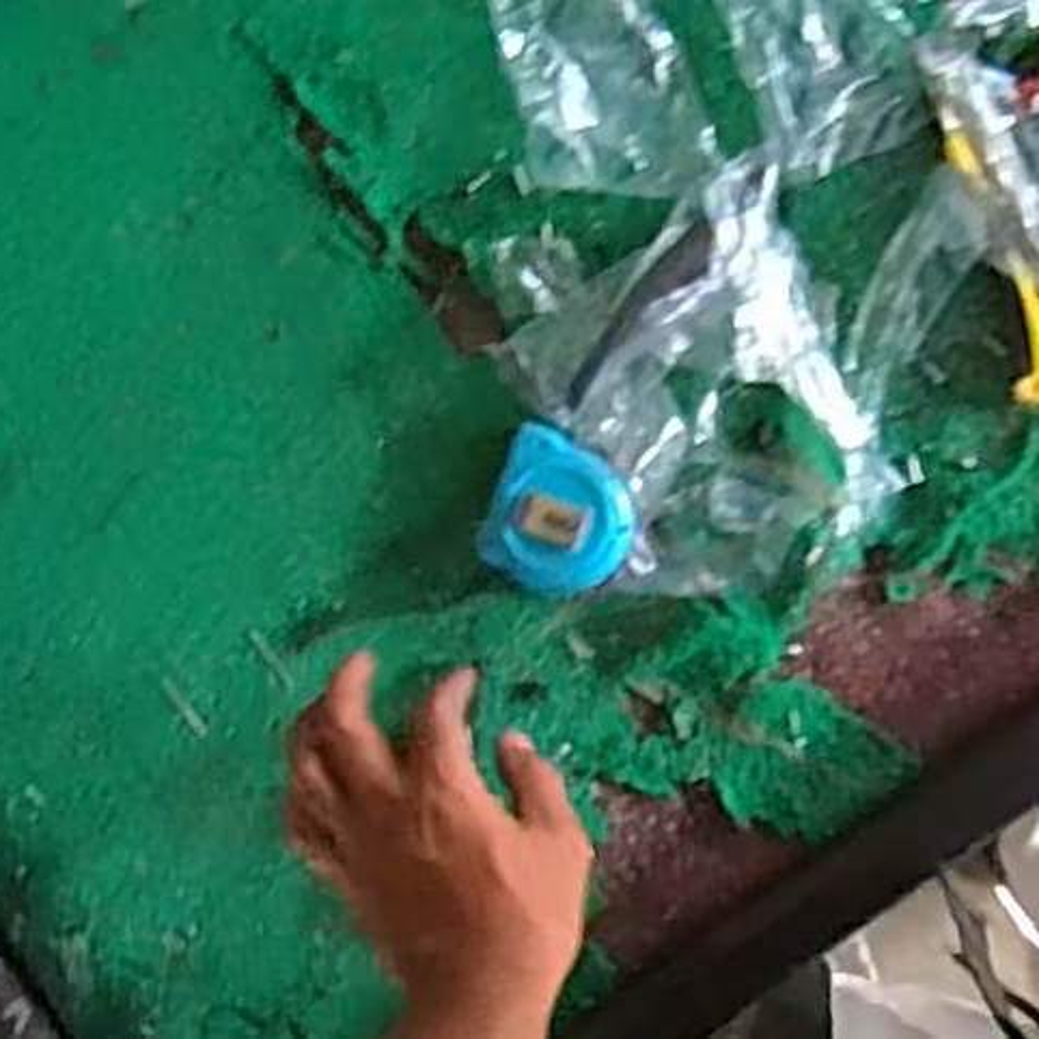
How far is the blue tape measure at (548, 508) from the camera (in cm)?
64.2
